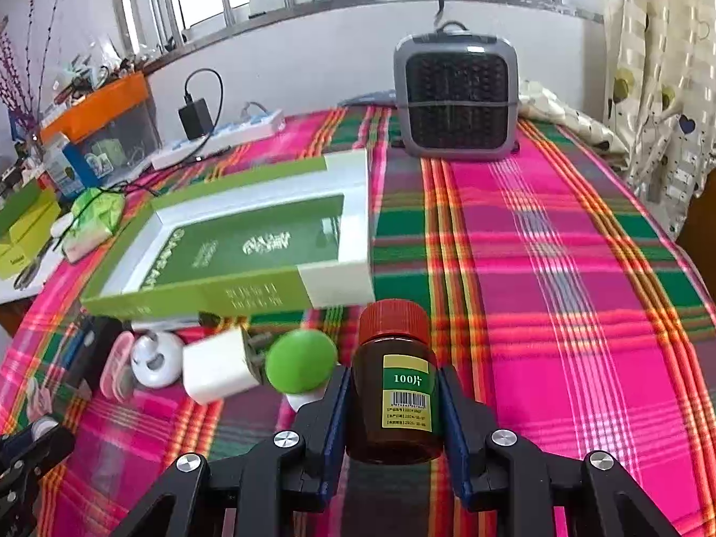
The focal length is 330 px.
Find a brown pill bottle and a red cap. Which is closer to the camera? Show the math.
Brown pill bottle: at (394, 408), depth: about 9.2 cm
Red cap: at (388, 317), depth: about 11.7 cm
Compare the depths: 9.2 < 11.7
Closer: brown pill bottle
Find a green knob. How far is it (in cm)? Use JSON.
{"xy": [302, 358], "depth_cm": 13.8}
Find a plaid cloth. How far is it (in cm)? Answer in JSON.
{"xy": [569, 317], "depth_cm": 17.1}
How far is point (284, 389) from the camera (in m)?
0.129
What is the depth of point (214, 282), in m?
0.171
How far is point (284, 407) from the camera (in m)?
0.153
